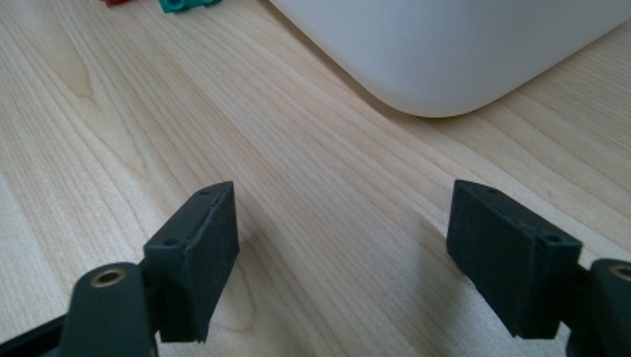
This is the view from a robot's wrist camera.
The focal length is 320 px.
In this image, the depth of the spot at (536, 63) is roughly 4.9in.
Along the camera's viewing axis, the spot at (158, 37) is 6.3in out.
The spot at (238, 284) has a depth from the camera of 3.9in.
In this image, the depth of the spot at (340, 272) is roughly 4.0in.
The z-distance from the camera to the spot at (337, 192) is 4.6in.
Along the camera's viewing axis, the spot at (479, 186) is 3.3in out.
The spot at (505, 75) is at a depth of 4.6in.
